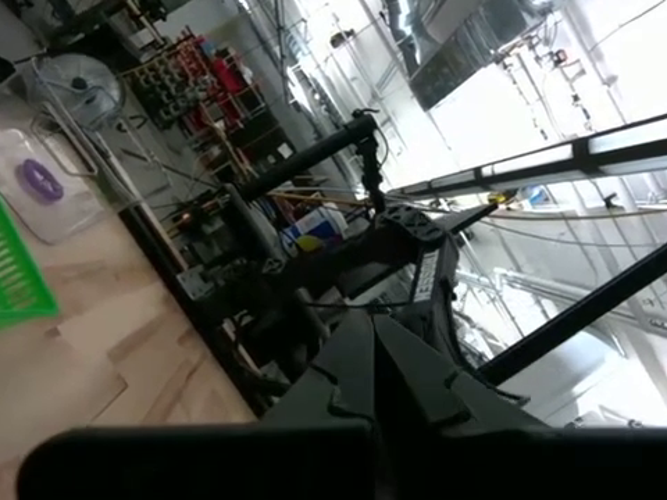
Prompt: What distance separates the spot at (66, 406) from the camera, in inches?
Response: Approximately 12.1 in.

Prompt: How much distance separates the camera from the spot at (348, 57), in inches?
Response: 157.5 in from the camera.

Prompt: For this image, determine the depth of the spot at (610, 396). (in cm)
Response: 324.2 cm from the camera.

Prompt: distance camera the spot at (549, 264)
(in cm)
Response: Roughly 359.2 cm from the viewpoint.

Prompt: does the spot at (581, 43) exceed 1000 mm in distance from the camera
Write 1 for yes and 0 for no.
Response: 1

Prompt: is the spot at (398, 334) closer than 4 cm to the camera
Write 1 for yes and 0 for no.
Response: 0

